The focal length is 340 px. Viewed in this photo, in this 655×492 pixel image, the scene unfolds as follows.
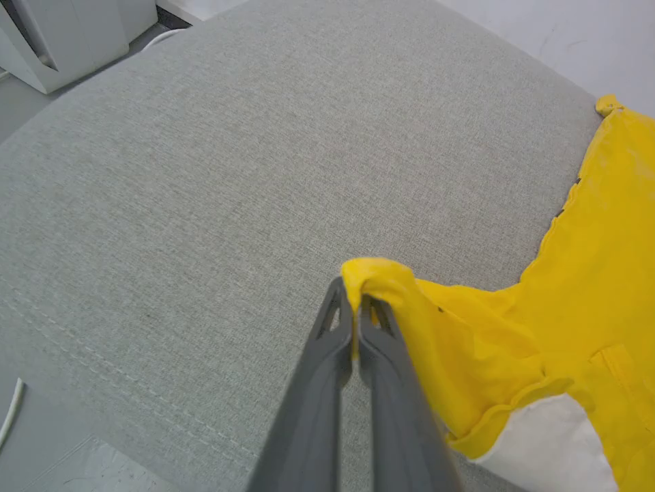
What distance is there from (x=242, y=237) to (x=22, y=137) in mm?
156

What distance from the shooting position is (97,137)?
0.687ft

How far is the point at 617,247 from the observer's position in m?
0.198

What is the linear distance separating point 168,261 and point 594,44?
0.616 m

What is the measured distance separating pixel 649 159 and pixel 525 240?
169mm

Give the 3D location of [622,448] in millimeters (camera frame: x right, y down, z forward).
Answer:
(133, 92, 135)

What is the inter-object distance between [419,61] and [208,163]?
0.202 m

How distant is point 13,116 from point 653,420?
3.253 ft

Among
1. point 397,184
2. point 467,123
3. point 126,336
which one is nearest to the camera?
point 126,336

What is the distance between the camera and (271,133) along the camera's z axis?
215 millimetres

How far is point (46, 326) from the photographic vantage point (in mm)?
173

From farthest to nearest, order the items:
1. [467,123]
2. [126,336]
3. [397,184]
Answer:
[467,123], [397,184], [126,336]

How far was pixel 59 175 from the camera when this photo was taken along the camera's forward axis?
0.197 metres

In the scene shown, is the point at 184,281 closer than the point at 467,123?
Yes

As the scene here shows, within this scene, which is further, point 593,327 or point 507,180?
point 507,180

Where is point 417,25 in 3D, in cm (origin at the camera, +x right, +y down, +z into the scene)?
(9.1, -22.6, 33.0)

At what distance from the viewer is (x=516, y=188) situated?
0.217 metres

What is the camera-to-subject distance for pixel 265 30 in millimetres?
280

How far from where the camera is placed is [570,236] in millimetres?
195

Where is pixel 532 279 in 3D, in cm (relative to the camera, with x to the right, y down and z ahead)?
(11.6, 1.9, 17.9)

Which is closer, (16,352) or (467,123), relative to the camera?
(16,352)

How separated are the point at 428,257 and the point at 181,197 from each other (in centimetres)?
14.0

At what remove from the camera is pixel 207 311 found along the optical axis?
16.9 centimetres
